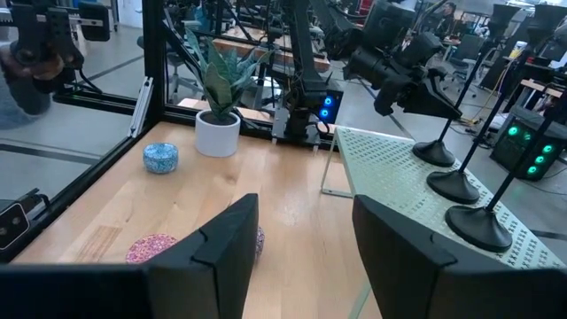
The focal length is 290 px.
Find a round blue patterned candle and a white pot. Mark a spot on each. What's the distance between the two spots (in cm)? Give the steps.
Round blue patterned candle: pixel (160, 151), depth: about 53.1 cm
White pot: pixel (217, 136), depth: about 60.0 cm
Offset in the image plane: about 9.5 cm
Depth offset = 60.0 - 53.1 = 6.9 cm
Distance = sqrt(offset in the image plane^2 + depth offset^2) = sqrt(9.5^2 + 6.9^2) = 11.7 cm
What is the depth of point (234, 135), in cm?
62.3
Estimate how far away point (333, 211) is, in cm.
53.5
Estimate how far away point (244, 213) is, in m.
0.085
